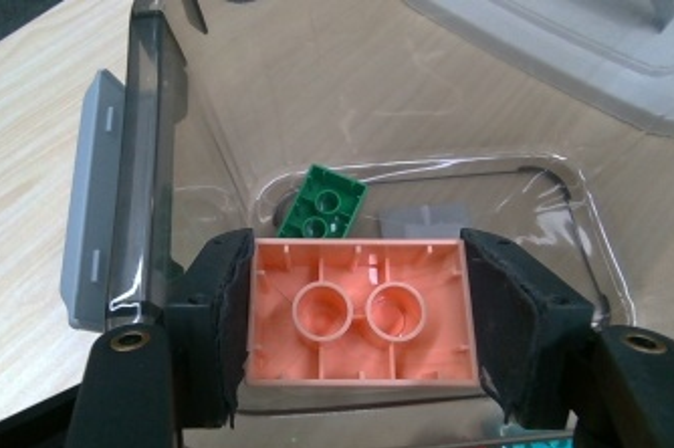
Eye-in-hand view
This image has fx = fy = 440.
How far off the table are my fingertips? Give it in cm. 12.1
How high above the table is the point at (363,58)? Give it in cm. 0.0
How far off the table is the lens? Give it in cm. 22.8
